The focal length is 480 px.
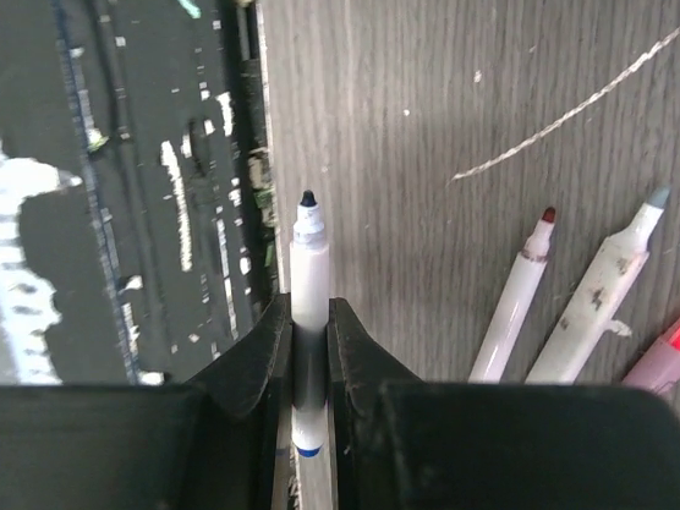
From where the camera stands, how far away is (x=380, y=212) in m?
0.164

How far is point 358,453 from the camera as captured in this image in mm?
52

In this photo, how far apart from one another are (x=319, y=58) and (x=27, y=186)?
0.429 ft

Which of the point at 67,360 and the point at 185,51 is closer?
the point at 185,51

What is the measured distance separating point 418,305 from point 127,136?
123 millimetres

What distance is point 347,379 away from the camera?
8.2 centimetres

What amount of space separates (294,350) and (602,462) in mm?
92

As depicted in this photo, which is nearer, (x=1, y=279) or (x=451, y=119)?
(x=451, y=119)

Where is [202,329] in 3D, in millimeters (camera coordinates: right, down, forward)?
(-57, 31, 195)

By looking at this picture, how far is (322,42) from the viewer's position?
0.150 meters

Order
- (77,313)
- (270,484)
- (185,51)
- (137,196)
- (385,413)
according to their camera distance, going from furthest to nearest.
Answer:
(77,313), (137,196), (185,51), (270,484), (385,413)

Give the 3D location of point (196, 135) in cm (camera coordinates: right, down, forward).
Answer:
(-5.1, -4.3, 16.9)

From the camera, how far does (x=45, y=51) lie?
167mm

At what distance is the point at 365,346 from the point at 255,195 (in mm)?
92

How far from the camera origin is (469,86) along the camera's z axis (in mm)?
146

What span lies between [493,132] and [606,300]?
0.060 meters

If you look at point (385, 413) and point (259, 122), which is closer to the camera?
point (385, 413)

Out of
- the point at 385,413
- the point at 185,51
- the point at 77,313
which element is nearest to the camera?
the point at 385,413

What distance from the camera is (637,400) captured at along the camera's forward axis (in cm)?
3.5

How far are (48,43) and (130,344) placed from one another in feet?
0.401

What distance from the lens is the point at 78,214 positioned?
0.187m

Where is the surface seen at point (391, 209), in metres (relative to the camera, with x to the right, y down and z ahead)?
(0.017, -0.015, 0.163)

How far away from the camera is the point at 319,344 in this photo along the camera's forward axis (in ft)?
0.410
